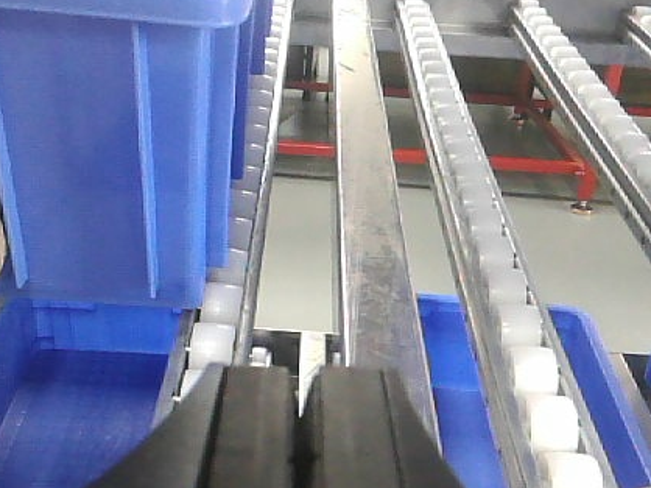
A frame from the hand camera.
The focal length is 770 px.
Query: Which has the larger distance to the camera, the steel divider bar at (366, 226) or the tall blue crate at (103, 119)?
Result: The steel divider bar
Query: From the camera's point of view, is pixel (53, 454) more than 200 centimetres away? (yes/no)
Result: No
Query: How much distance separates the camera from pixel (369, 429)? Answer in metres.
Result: 0.097 metres
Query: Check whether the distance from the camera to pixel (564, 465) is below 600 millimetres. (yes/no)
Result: Yes
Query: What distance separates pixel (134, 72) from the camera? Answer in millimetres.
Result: 311 millimetres
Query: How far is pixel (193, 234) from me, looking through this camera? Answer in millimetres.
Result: 372 millimetres
